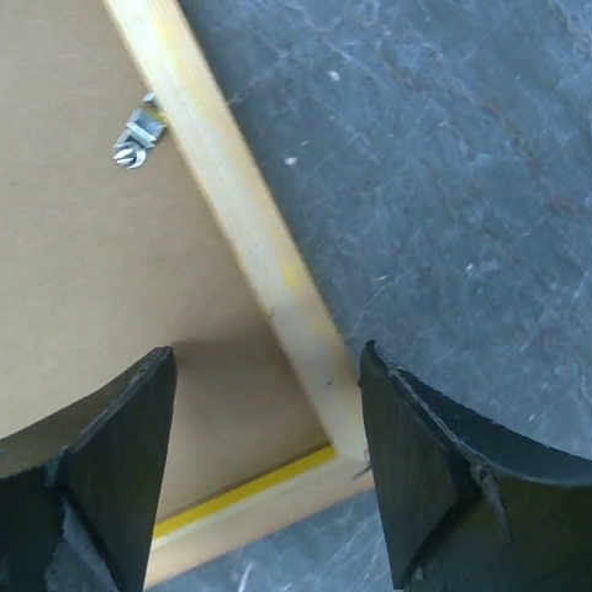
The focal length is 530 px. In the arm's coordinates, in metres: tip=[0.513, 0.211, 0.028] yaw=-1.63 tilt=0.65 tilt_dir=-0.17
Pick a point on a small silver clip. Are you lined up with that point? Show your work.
Small silver clip: at (146, 123)
Where the gripper would land, going straight down: (263, 344)
Error right in the image ≈ -0.032 m
Error up in the image ≈ 0.063 m
Image right, in the arm's axes = (cos(yaw), sin(yaw)) = (cos(-1.63), sin(-1.63)) = (-0.059, -0.998)
Image up, in the arm's axes = (-sin(yaw), cos(yaw)) = (0.998, -0.059)
Move = error right × image right + error up × image up = -0.032 × (-0.059, -0.998) + 0.063 × (0.998, -0.059) = (0.065, 0.028) m
Goal = tip + move = (0.513, 0.211) + (0.065, 0.028) = (0.578, 0.239) m
Length of the move = √(0.065² + 0.028²) = 0.071 m
Lined up (within 0.02 m)? 0.071 ≥ 0.02, so no
